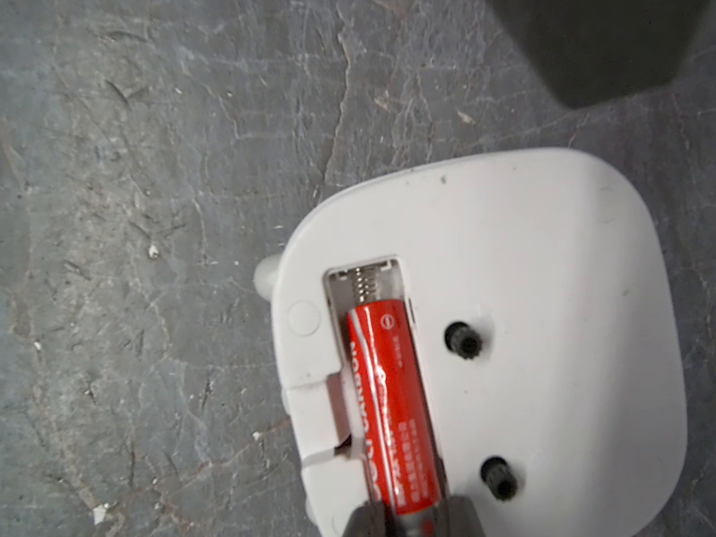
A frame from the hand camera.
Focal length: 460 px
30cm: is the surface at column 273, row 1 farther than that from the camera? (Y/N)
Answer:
N
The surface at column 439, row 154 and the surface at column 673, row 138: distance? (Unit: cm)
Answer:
7.4cm
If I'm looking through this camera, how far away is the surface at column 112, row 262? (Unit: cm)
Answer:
13.7cm
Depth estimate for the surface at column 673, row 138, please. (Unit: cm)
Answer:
13.3cm
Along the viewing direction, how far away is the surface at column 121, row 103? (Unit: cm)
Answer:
13.6cm
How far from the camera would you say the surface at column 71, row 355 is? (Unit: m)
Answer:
0.138m
